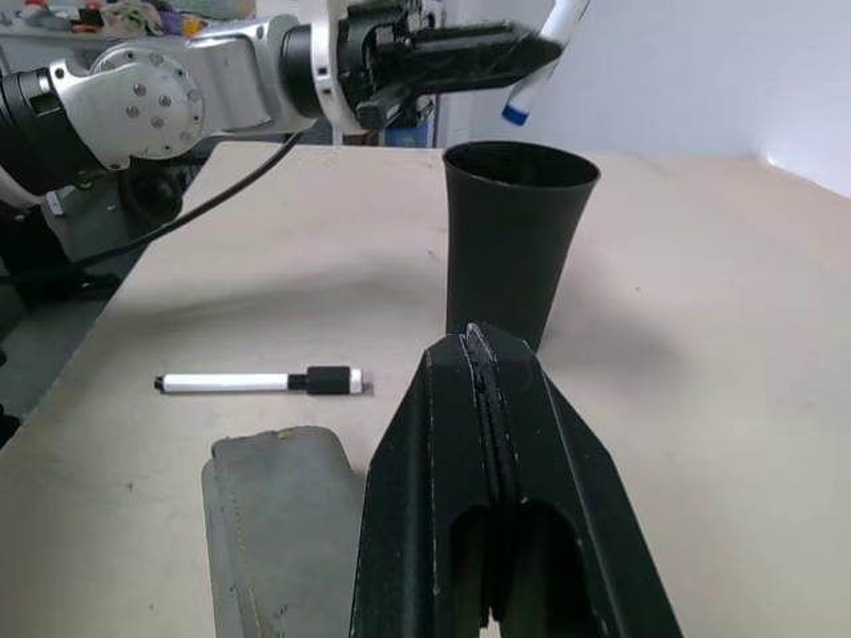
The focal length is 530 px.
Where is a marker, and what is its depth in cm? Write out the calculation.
Pixel: (323, 379)
Endpoints: (154, 380), (363, 380)
Apparent size = 363 - 154 = 209 px
True size ≈ 10.2 cm
Depth = focal length × true size / apparent size = 530 × 10.2 / 209 = 25.9 cm
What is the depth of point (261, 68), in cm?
25.8
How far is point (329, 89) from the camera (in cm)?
25.2
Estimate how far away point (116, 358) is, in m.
0.28
